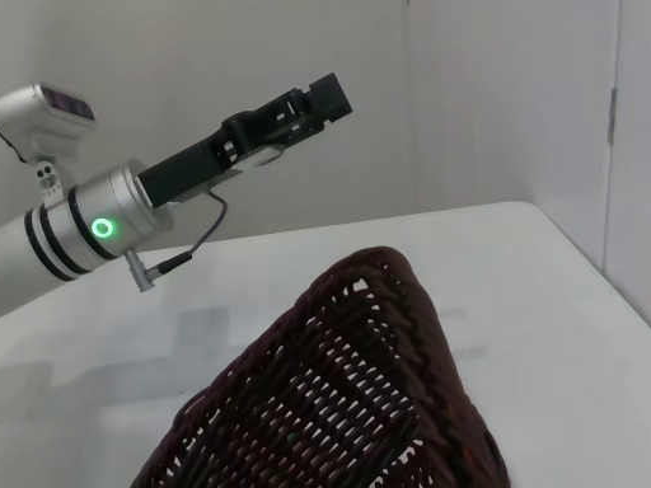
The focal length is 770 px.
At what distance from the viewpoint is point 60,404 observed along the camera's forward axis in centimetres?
68.7

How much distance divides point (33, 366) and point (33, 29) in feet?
1.67

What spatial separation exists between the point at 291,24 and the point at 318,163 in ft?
0.72

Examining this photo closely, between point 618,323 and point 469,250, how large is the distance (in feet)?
0.63

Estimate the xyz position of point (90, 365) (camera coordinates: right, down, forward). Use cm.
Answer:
(-22.5, 11.7, 73.7)

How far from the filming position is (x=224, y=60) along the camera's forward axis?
3.601ft

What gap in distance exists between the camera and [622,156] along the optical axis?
628 millimetres

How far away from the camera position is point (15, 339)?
79.9cm

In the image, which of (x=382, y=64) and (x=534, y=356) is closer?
(x=534, y=356)

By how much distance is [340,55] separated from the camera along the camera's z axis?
44.69 inches

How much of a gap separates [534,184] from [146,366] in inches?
17.54

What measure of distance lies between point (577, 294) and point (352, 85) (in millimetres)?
568

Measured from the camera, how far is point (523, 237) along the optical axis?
82.6cm

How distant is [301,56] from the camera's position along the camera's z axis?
112.2cm

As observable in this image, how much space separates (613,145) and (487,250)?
0.20 meters

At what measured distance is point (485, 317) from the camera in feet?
2.27

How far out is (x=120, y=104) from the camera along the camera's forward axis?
110.0 centimetres

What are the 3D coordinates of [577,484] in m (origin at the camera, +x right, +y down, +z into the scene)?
(0.164, 0.157, 0.502)

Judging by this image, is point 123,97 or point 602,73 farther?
point 123,97

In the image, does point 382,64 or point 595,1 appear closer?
point 595,1

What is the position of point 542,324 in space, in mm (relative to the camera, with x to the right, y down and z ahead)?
(189, 70, 673)
